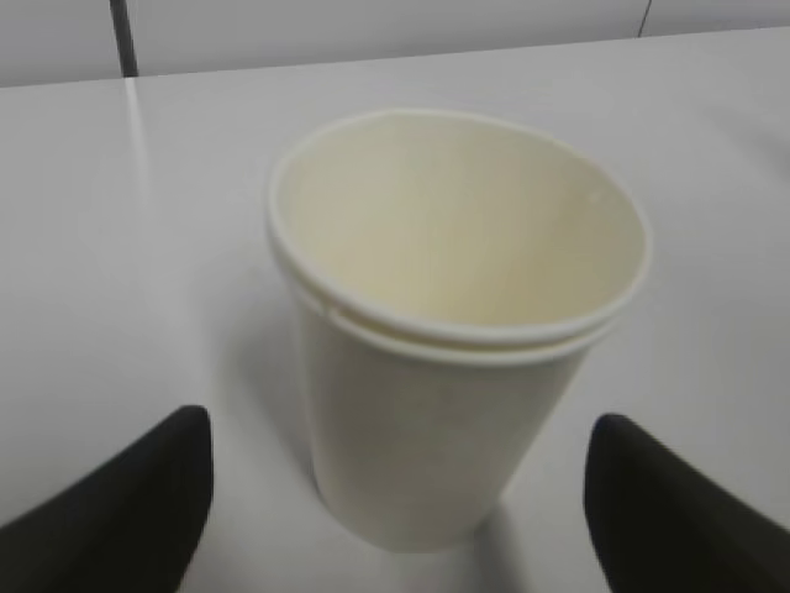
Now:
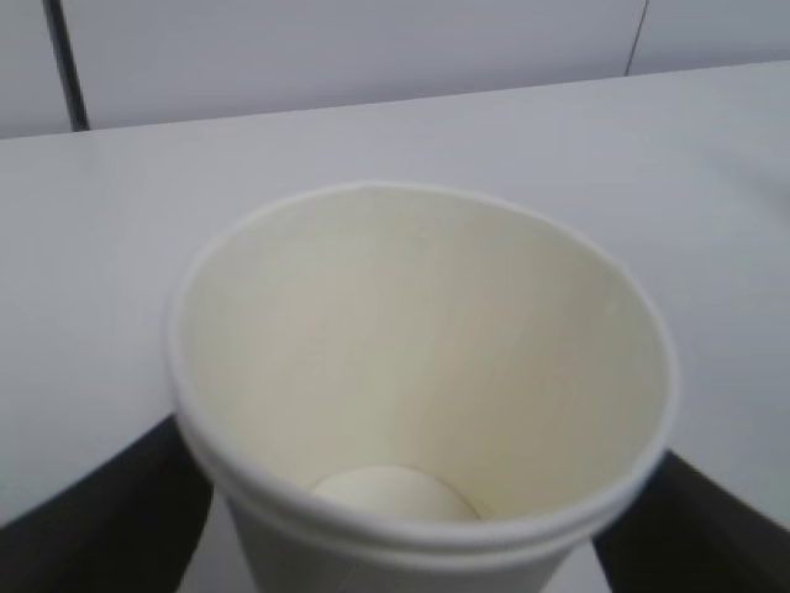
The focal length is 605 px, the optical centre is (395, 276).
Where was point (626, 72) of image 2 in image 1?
[638, 33]
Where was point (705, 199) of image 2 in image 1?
[702, 152]
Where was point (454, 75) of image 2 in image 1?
[473, 34]
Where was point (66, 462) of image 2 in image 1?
[155, 343]
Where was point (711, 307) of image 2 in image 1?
[700, 243]
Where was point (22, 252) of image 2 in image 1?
[95, 181]
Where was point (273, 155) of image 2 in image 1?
[307, 103]
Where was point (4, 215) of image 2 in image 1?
[74, 149]
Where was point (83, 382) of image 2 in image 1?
[161, 285]
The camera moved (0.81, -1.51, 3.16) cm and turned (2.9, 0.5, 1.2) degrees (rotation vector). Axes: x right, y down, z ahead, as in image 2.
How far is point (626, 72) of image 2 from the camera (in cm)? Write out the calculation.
In image 1: (638, 33)
Lens distortion: small
Without the rotation = (638, 33) rotated by (-2.9, -0.5, -1.2) degrees = (623, 64)
Disparity in y = 64 - 72 = -8 px, too small to triangulate
Depth by eye ≈ 47.3 cm
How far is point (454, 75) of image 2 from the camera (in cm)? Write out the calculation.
In image 1: (473, 34)
Lens distortion: small
Without the rotation = (473, 34) rotated by (-2.9, -0.5, -1.2) degrees = (462, 68)
Disparity in x = 462 - 454 = 8 px, too small to triangulate
Depth by eye ≈ 40.5 cm
